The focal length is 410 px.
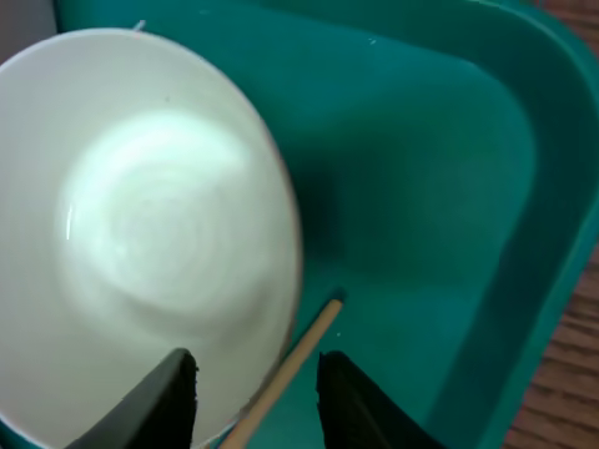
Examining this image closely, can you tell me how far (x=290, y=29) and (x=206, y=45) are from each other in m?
0.03

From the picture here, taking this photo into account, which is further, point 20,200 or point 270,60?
point 270,60

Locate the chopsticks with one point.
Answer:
[295, 359]

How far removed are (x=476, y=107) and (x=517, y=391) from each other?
84 mm

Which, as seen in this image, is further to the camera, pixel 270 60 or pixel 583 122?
pixel 270 60

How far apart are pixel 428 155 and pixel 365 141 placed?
0.02 metres

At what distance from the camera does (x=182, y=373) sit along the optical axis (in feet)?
0.27

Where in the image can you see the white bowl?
(110, 237)

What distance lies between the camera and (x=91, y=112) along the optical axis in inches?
4.55

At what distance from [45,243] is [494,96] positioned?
0.491ft

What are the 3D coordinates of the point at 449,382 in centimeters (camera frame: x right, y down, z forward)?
(4.8, 5.0, 13.5)

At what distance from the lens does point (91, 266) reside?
132 millimetres

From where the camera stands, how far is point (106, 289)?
13.2cm

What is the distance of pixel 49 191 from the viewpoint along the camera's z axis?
0.12 meters

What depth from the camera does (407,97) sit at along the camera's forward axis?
0.13 meters

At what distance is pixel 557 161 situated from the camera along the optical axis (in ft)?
0.41

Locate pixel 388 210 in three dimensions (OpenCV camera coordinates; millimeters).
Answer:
(29, -5, 137)

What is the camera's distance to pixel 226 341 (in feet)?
0.41

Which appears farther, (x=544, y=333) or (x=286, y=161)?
(x=286, y=161)
